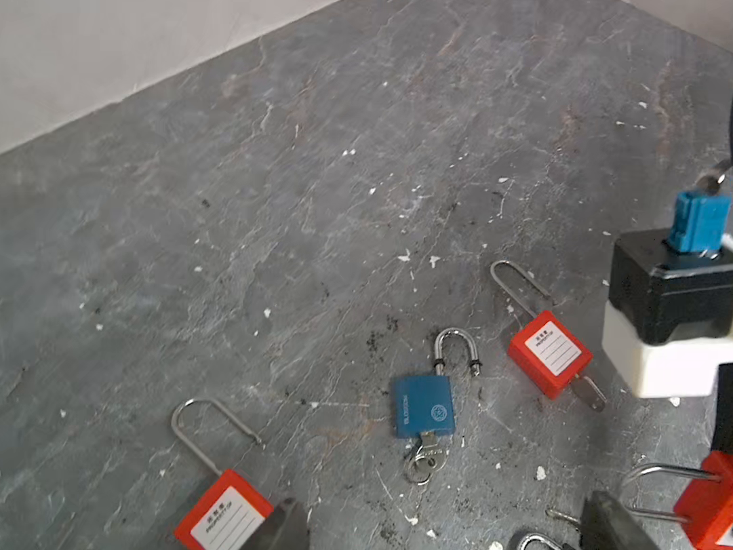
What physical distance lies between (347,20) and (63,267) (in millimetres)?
397

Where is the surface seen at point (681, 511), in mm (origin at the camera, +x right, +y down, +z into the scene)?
(147, 104, 192)

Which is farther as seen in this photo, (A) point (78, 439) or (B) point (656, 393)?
(A) point (78, 439)

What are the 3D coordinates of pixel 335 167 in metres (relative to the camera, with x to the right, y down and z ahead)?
(-0.024, -0.094, 0.435)

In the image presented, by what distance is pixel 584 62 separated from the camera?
507 millimetres

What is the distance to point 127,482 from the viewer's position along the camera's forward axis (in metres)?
0.303

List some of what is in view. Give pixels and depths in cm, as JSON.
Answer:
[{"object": "key", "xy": [424, 460], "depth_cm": 28.5}, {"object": "red lock", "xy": [712, 507], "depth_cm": 17.6}]

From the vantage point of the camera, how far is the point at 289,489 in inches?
11.39

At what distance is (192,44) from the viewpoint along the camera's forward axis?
1.745 feet

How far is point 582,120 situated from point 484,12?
0.221 meters

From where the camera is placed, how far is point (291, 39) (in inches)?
21.80

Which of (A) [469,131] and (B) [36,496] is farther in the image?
(A) [469,131]

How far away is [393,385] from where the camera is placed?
317 millimetres

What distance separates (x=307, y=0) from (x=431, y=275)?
0.411 metres

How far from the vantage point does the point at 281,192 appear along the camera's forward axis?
1.385 feet

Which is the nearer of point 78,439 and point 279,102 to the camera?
point 78,439

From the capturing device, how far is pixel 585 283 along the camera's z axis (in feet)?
1.135

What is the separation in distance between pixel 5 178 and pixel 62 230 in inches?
3.38
